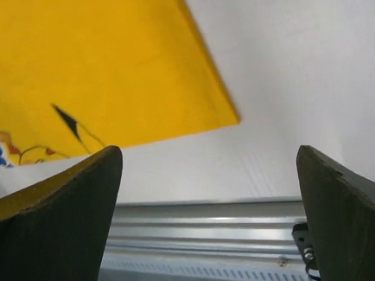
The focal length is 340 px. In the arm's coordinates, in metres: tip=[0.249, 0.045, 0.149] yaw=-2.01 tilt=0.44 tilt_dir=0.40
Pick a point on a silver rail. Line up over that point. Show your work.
Silver rail: pixel (217, 240)
Where the gripper would land: (270, 38)
Error right in the picture: about -0.042 m
Error up in the picture: about -0.292 m
Picture right, in the arm's axes = (cos(yaw), sin(yaw)) = (cos(-2.01), sin(-2.01)) = (-0.425, -0.905)
Picture up, in the arm's axes = (-sin(yaw), cos(yaw)) = (0.905, -0.425)
Move = error right * picture right + error up * picture up = -0.042 * (-0.425, -0.905) + (-0.292) * (0.905, -0.425) = (-0.246, 0.162) m
Goal = tip + move = (0.249, 0.045) + (-0.246, 0.162) = (0.003, 0.207) m
Length of the move = sqrt((-0.246)^2 + 0.162^2) = 0.295 m
Lined up already (within 0.02 m)? 0.295 >= 0.02, so no
